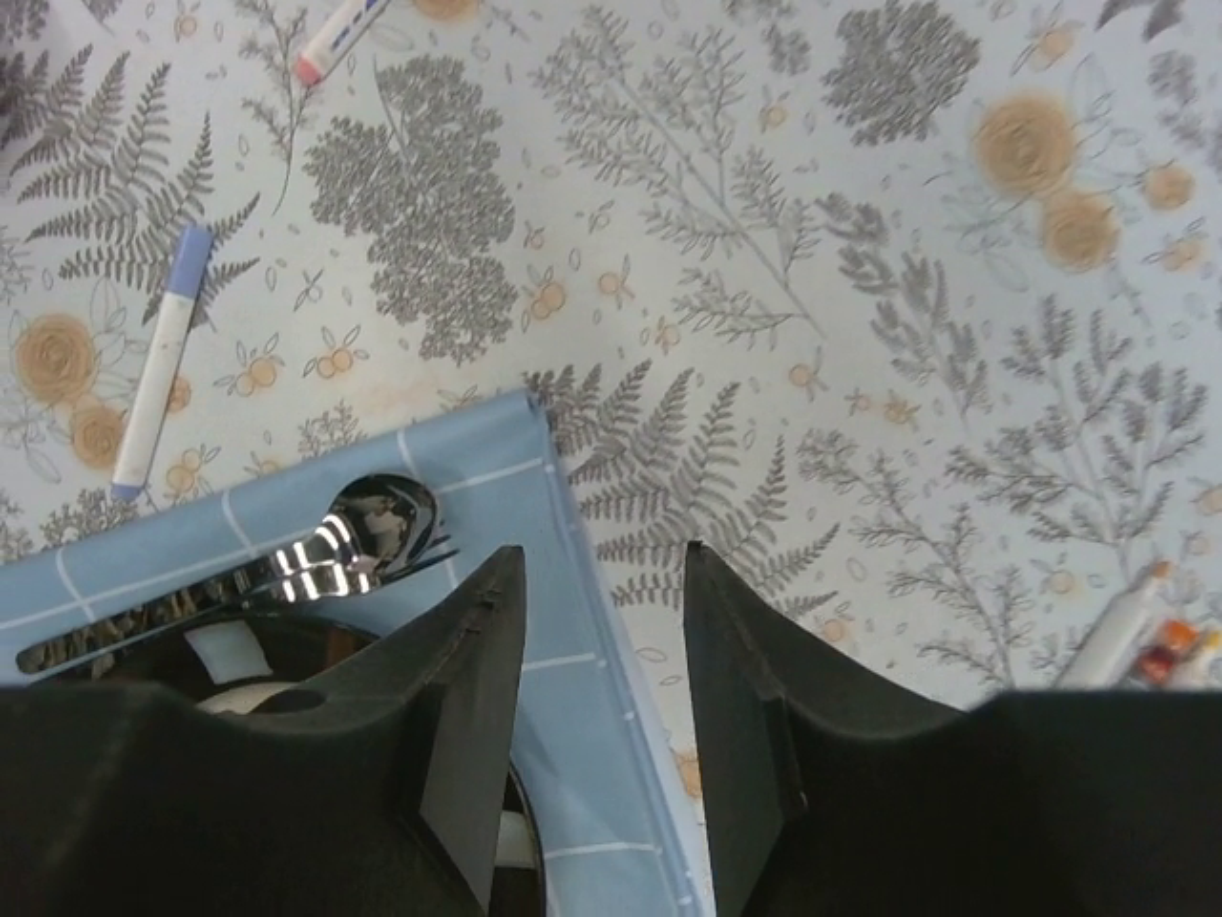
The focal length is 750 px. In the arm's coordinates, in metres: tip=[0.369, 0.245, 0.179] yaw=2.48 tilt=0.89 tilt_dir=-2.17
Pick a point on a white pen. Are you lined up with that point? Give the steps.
White pen: pixel (184, 281)
Where the gripper would land if lowered straight down: (641, 518)
Error right in the image ≈ -0.198 m
Error up in the image ≈ 0.102 m
Image right, in the arm's axes = (cos(yaw), sin(yaw)) = (cos(2.48), sin(2.48)) = (-0.789, 0.614)
Image up, in the arm's axes = (-sin(yaw), cos(yaw)) = (-0.614, -0.789)
Move = error right * image right + error up * image up = -0.198 * (-0.789, 0.614) + 0.102 * (-0.614, -0.789) = (0.094, -0.202) m
Goal = tip + move = (0.369, 0.245) + (0.094, -0.202) = (0.463, 0.043) m
Distance to move = sqrt(0.094^2 + (-0.202)^2) = 0.223 m
Lined up (within 0.02 m)? 0.223 >= 0.02, so no
